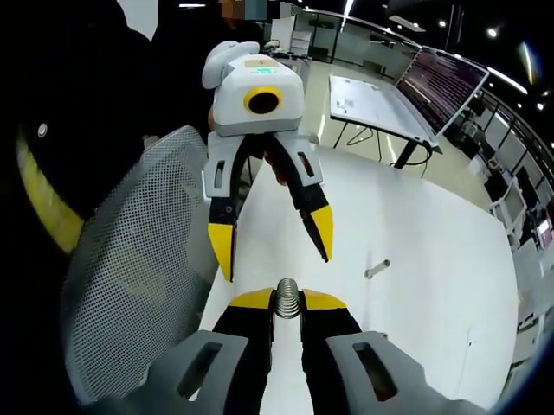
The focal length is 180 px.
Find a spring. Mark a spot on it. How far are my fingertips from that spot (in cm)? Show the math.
Where the fingertips would meet: pixel (289, 295), depth ~ 12.5 cm
Spring: pixel (287, 298), depth ~ 10.3 cm
Forward = object depth - fingertip depth = 10.3 - 12.5 = -2.2 cm
Right of the fingertips ~ -0.2 cm
Down from the fingertips ~ -0.9 cm
Distance = sqrt(forward**2 + right**2 + down**2) = sqrt((-2.2)**2 + (-0.2)**2 + (-0.9)**2) = 2.4 cm
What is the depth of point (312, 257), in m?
0.285
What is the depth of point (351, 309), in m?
0.238
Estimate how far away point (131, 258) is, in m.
0.150
